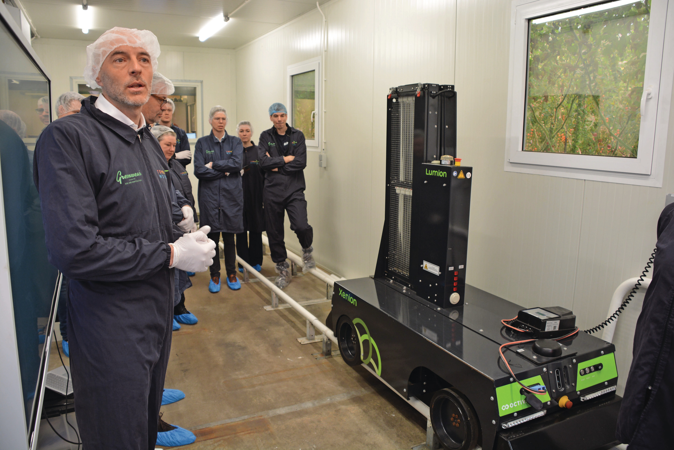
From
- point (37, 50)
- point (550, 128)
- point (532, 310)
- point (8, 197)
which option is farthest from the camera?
point (37, 50)

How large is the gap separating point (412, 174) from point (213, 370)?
1795 mm

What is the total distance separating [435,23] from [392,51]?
1.91ft

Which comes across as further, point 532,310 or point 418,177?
point 418,177

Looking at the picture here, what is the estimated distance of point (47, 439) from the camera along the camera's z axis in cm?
192

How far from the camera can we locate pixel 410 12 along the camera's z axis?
11.4 ft

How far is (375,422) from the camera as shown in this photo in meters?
2.47

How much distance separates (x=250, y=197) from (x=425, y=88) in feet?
9.23

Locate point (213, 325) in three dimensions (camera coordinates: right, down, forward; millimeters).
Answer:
(-1000, 814, 3748)

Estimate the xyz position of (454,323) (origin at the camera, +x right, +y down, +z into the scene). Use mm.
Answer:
(578, 482, 2275)

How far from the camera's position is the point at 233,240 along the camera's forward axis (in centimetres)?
457

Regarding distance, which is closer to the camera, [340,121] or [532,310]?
[532,310]

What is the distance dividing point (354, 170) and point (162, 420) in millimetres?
2798

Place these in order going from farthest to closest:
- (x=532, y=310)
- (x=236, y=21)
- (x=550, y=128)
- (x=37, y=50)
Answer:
(x=37, y=50), (x=236, y=21), (x=550, y=128), (x=532, y=310)

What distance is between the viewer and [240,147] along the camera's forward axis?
14.4 ft

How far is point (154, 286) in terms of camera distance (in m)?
1.49

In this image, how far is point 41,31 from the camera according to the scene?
658cm

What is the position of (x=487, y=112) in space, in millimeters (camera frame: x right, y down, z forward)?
(926, -688, 2844)

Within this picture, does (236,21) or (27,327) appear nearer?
(27,327)

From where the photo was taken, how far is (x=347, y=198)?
464 cm

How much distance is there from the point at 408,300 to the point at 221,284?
107 inches

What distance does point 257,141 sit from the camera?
23.8 feet

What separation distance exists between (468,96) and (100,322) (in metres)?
2.48
